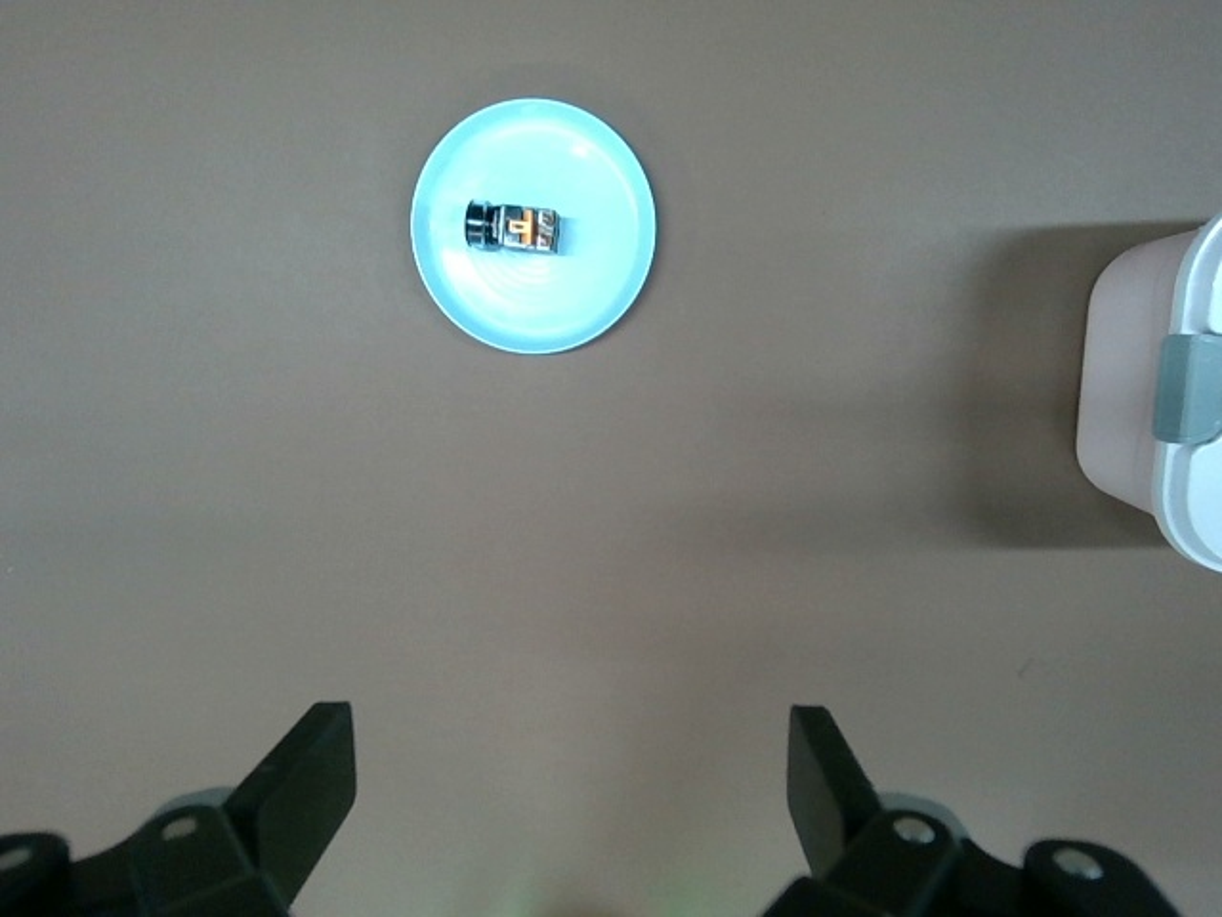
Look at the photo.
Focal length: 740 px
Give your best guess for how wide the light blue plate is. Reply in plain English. The breadth of the light blue plate is about 7.2 inches.
